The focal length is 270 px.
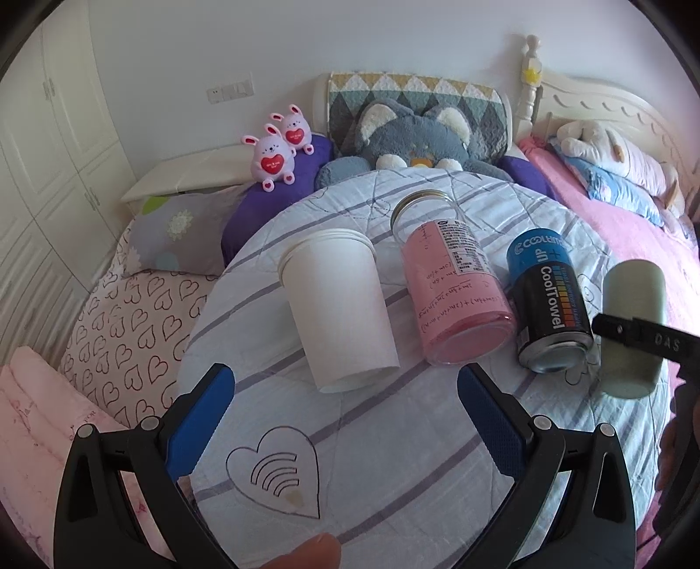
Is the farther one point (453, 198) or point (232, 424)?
point (453, 198)

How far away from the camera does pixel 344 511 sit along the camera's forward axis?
0.121 m

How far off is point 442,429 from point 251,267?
0.217 meters

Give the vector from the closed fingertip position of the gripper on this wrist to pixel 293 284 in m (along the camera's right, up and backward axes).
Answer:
(-0.032, 0.037, -0.040)

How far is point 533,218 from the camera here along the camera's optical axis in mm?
285

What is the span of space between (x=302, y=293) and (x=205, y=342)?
108mm

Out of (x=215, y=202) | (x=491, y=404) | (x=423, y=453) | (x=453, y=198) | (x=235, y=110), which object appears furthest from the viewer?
(x=235, y=110)

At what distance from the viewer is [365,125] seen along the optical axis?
2.463 feet

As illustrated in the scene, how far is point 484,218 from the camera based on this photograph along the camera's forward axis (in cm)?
28.5

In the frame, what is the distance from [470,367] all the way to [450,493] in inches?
3.87

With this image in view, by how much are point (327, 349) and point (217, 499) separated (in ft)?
0.441

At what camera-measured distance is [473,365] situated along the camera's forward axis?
3.98 inches

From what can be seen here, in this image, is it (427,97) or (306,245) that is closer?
(306,245)

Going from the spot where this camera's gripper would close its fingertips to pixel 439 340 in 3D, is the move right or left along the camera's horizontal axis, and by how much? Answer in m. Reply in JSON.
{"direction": "right", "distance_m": 0.057}

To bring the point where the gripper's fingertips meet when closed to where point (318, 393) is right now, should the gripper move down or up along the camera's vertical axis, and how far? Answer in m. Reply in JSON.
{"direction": "down", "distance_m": 0.037}

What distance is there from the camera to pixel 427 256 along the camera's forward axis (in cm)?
17.6

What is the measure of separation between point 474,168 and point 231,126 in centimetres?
109.9

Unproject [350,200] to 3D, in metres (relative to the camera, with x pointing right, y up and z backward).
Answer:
(0.007, 0.105, -0.313)

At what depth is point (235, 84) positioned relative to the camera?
88.6 centimetres

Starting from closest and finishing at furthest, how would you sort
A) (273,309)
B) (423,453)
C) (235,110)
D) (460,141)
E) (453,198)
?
1. (423,453)
2. (273,309)
3. (453,198)
4. (460,141)
5. (235,110)

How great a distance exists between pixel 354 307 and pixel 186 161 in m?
1.444

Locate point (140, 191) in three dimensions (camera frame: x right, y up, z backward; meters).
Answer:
(-1.023, 0.486, -1.003)

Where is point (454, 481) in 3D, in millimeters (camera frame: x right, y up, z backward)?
(70, -121, -127)

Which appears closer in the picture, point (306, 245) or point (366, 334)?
point (366, 334)

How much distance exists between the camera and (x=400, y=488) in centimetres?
12.9

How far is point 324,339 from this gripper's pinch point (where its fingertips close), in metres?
0.021

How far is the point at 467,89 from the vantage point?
2.324 feet
